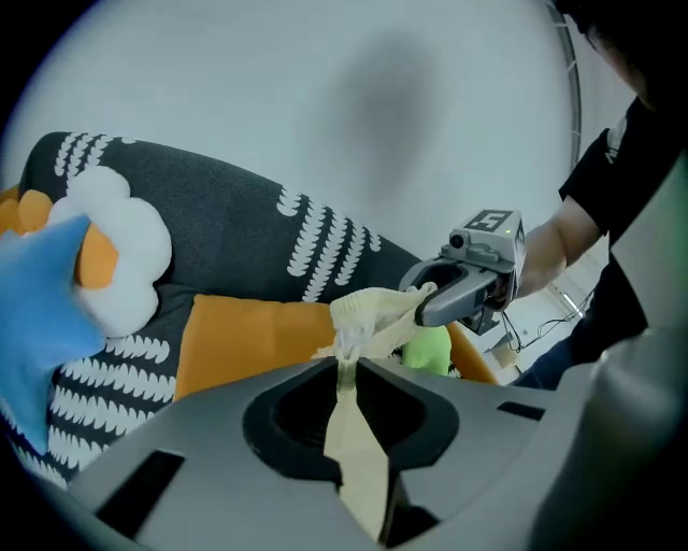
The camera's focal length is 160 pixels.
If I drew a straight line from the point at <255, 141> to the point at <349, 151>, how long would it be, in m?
~0.213 m
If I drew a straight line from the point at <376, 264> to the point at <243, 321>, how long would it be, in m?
~0.388 m
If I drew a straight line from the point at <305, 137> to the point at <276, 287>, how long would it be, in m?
~0.353 m
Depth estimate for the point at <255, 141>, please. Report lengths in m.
~0.255 m
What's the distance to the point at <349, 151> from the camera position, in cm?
~33.2 cm
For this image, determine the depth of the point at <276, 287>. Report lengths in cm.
~37.9 cm
